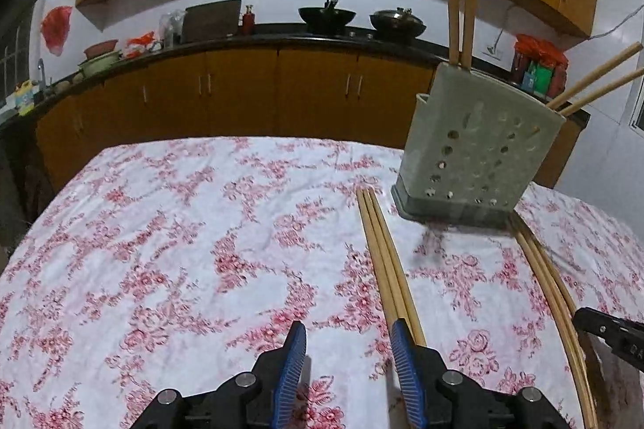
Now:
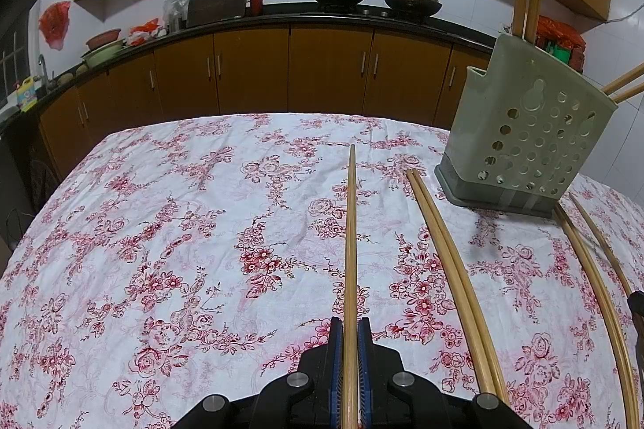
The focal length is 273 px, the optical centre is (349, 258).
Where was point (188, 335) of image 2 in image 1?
[170, 320]
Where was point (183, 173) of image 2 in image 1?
[171, 189]
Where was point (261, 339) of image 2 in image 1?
[227, 324]
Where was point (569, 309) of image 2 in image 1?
[514, 310]
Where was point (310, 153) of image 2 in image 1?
[280, 174]
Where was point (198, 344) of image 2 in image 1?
[177, 327]
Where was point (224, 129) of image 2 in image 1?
[209, 151]
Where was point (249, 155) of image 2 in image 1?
[228, 176]
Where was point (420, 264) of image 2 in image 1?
[364, 269]
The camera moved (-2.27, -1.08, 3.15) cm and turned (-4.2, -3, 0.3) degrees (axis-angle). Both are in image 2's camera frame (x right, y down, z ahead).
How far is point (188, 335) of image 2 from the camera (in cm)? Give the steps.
Same point in image 1: (170, 320)
Lens distortion: too large to triangulate
Depth by eye ≈ 11.8 cm
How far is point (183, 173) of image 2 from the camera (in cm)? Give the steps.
Same point in image 1: (171, 189)
Lens distortion: too large to triangulate
Depth by eye ≈ 20.2 cm
